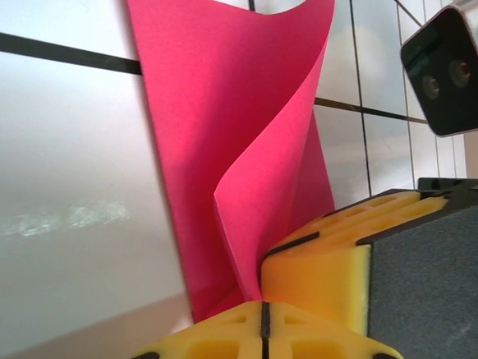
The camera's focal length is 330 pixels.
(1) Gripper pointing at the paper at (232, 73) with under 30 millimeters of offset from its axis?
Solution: No.
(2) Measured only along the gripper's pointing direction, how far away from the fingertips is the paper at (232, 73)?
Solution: 55 millimeters.
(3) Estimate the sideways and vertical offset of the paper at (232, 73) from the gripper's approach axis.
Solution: 12 millimeters to the left / 61 millimeters up.
